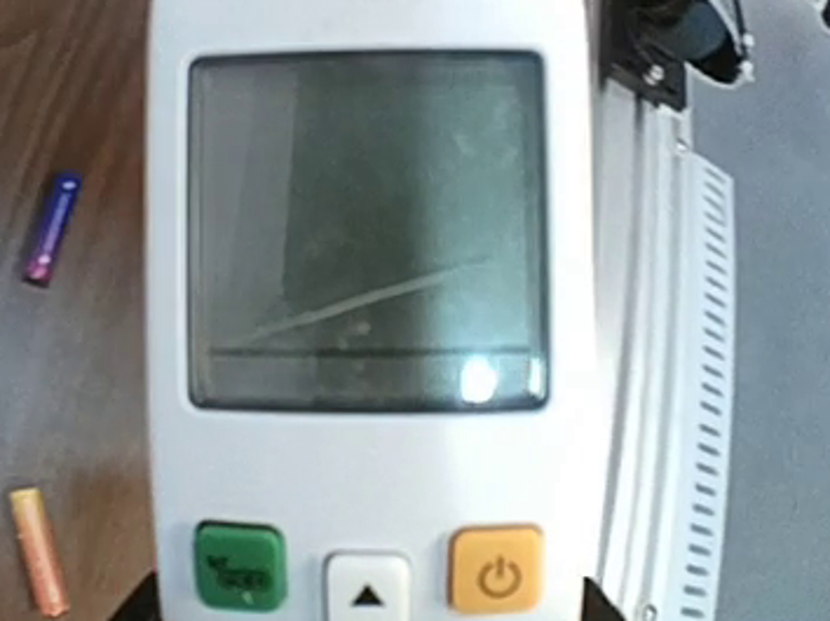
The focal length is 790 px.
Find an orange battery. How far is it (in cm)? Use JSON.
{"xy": [41, 556], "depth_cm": 22.7}
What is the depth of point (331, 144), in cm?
7.6
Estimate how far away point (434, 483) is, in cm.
7.1
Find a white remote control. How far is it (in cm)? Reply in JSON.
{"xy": [378, 399], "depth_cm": 7.3}
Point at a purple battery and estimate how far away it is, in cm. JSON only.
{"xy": [62, 200], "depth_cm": 27.9}
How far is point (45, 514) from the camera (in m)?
0.240
